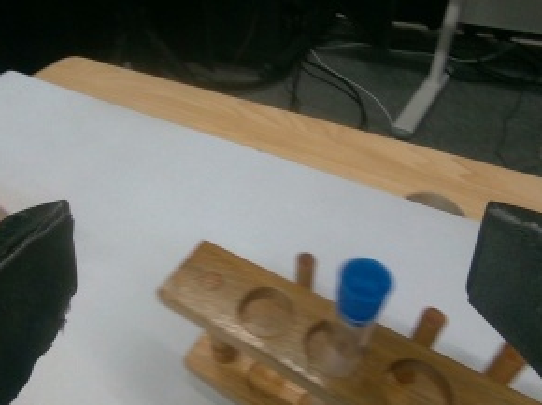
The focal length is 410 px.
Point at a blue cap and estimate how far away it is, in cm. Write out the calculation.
Pixel: (365, 280)
Opposite edges: (365, 258), (365, 323)
Size in pixels = 323 - 258 = 65 px
Real size: about 2.1 cm
Distance = focal length * real size / size in pixels = 410 * 2.1 / 65 = 13.2 cm
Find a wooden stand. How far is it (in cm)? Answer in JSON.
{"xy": [264, 318], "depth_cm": 16.5}
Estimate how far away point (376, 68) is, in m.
1.729
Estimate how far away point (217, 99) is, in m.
0.489
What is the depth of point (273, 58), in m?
1.630
